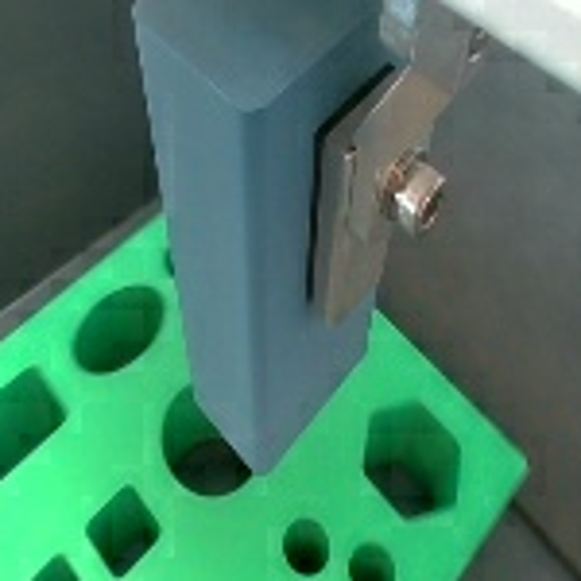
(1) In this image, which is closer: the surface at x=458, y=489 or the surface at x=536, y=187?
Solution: surface at x=458, y=489
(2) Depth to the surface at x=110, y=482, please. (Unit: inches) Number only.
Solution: 11.2
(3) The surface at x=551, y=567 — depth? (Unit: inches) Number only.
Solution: 13.4
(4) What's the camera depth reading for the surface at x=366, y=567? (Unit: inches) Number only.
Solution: 11.6
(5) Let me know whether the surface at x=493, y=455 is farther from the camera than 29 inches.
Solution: no
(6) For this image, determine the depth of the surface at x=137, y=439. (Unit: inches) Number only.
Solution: 11.7
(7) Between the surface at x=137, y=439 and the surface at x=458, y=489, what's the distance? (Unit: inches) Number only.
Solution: 6.4
